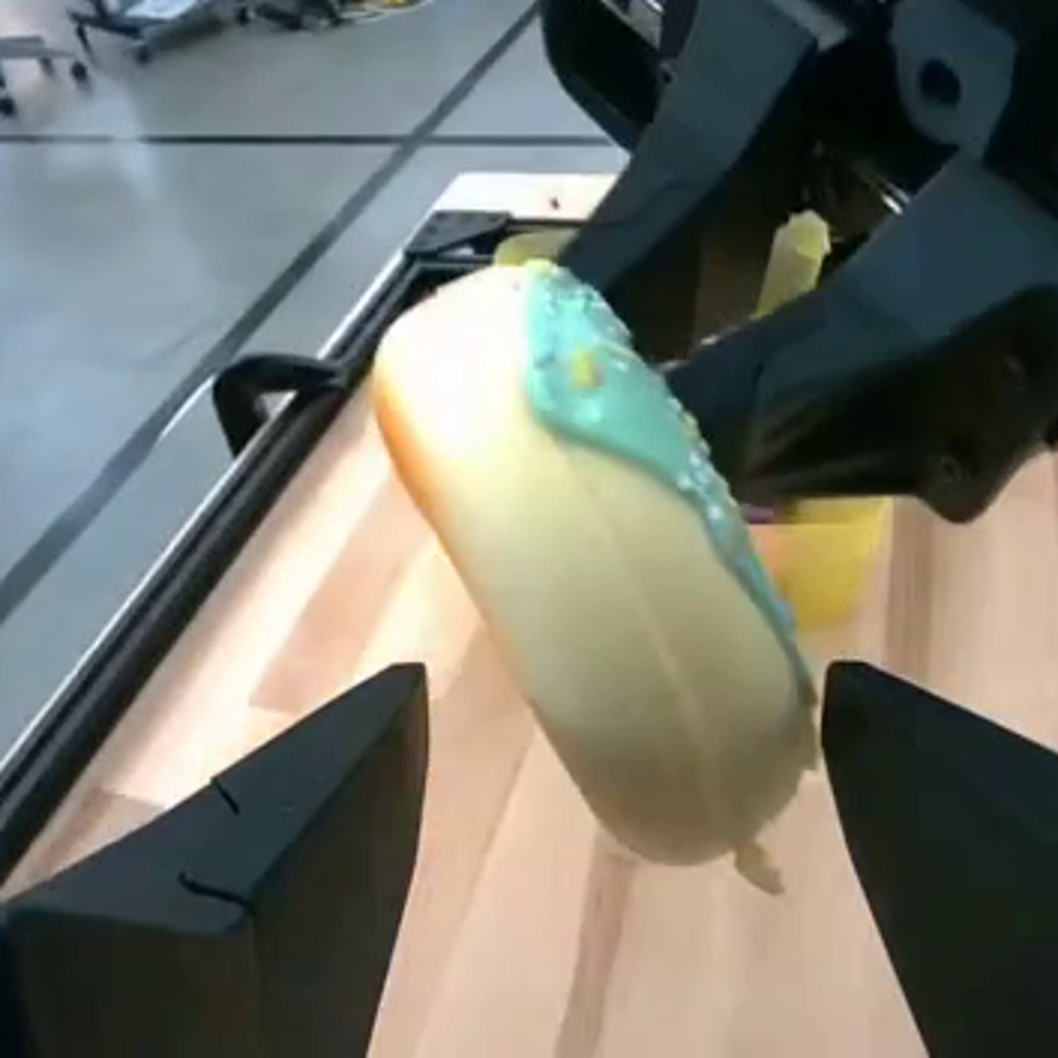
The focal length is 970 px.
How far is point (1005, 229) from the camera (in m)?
0.120
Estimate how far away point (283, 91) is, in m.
3.480
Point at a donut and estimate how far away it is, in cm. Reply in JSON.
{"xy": [543, 442], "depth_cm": 8.9}
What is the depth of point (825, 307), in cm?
12.9
